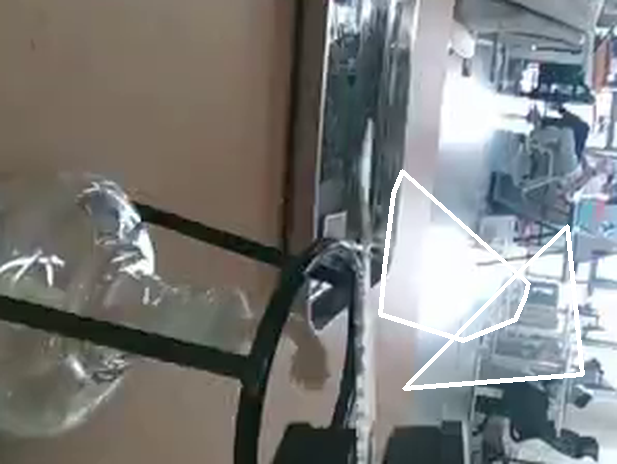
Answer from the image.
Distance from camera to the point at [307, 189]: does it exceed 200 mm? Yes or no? Yes.
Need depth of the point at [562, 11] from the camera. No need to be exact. I'd estimate 1667 mm.
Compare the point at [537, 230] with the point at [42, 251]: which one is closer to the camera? It looks like the point at [42, 251] is nearer.
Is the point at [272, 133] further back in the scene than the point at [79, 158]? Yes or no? Yes.
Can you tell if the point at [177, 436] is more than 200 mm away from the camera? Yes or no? Yes.
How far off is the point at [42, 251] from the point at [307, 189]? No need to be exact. About 283 mm.
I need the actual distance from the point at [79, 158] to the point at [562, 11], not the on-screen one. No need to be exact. About 1557 mm.
